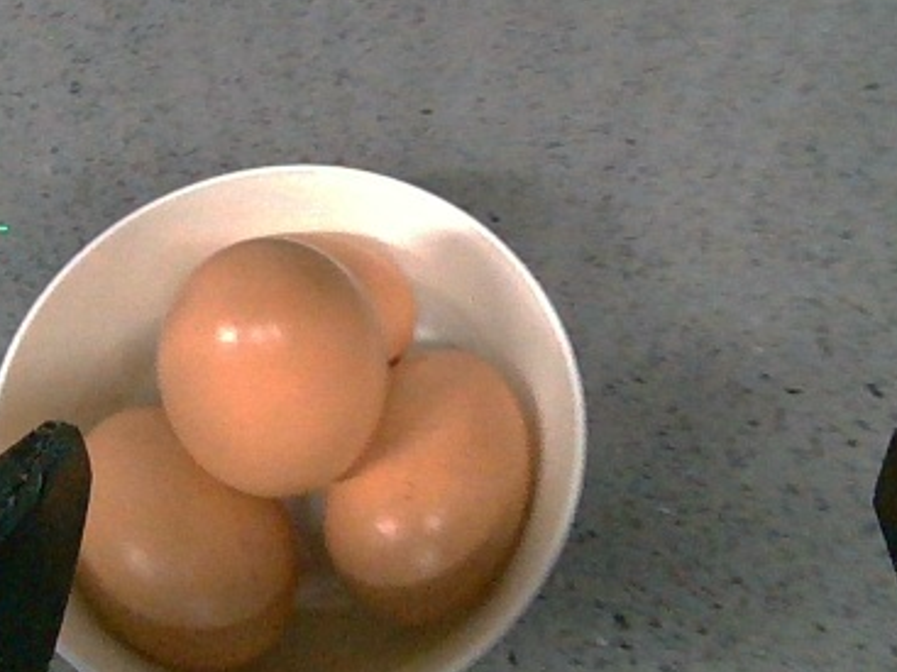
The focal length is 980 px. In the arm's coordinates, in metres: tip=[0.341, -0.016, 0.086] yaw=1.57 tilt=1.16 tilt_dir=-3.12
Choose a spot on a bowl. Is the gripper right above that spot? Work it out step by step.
Bowl: at (343, 670)
Going straight down, the gripper lands at: (456, 660)
Gap right in the image: about -0.021 m
Gap up in the image: about 0.001 m
Image right, in the arm's axes = (cos(yaw), sin(yaw)) = (cos(1.57), sin(1.57)) = (0.001, 1.000)
Image up, in the arm's axes = (-sin(yaw), cos(yaw)) = (-1.000, 0.001)
Move = gap right * image right + gap up * image up = -0.021 * (0.001, 1.000) + 0.001 * (-1.000, 0.001) = (-0.001, -0.021) m
New position = tip + move = (0.341, -0.016) + (-0.001, -0.021) = (0.340, -0.037) m
Length of the move = sqrt((-0.001)^2 + (-0.021)^2) = 0.021 m
Lined up (within 0.02 m)? 0.021 >= 0.02, so no
